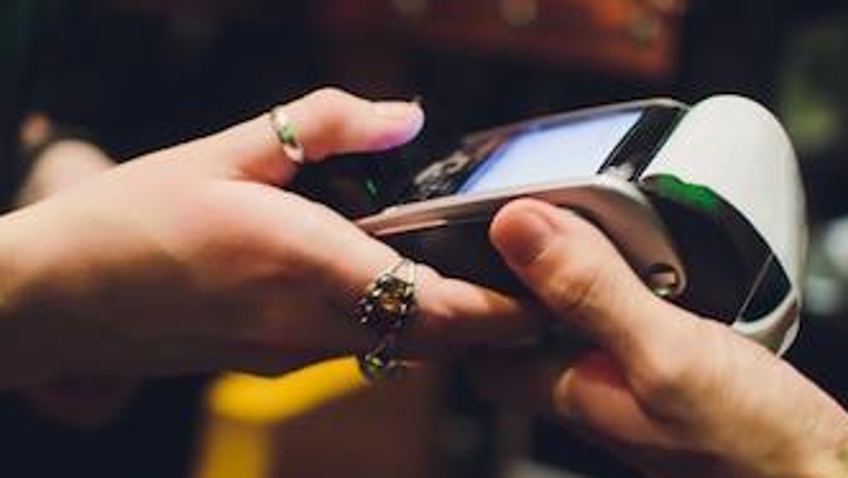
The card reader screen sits 59.1 centimetres from the camera.
